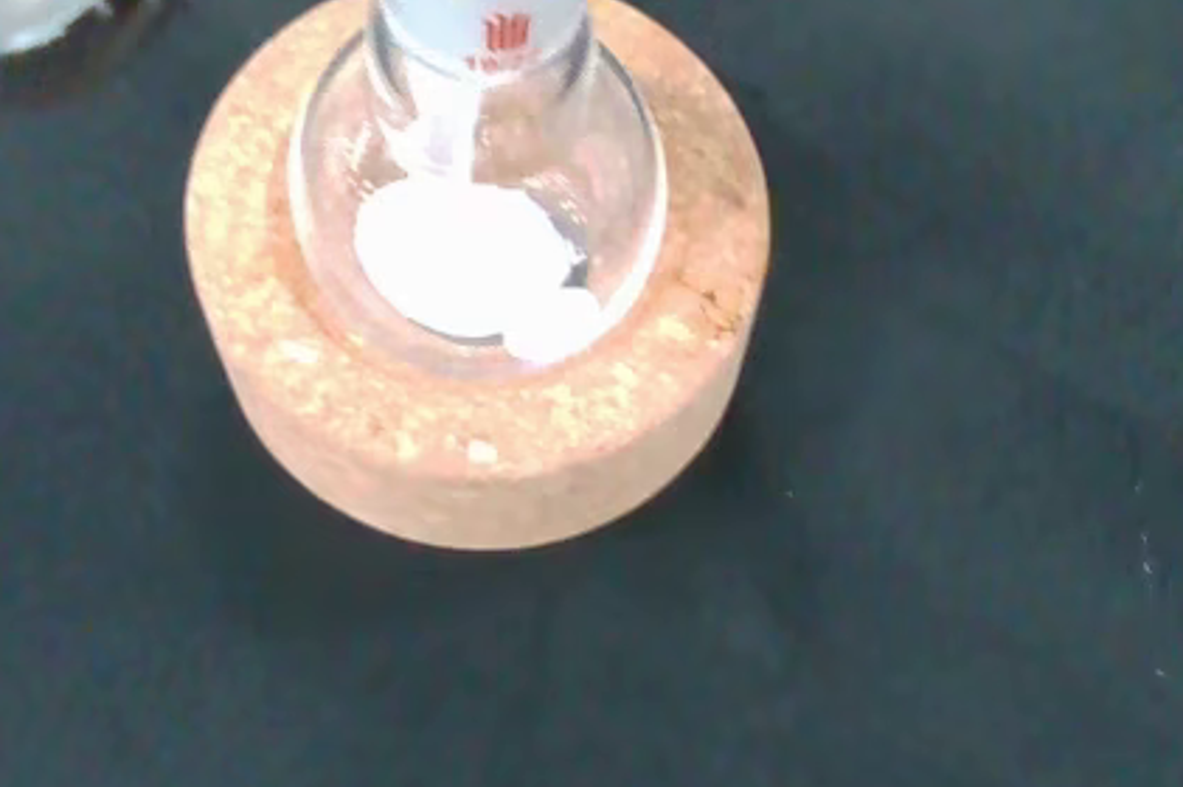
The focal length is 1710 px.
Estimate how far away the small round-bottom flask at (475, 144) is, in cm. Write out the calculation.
Real size ≈ 4.8 cm
Opposite edges: (293, 144), (658, 144)
Size in pixels = 658 - 293 = 365 px
Distance = focal length * real size / size in pixels = 1710 * 4.8 / 365 = 22.5 cm
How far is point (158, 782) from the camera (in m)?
0.232
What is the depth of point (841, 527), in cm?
25.2
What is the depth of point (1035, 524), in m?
0.255
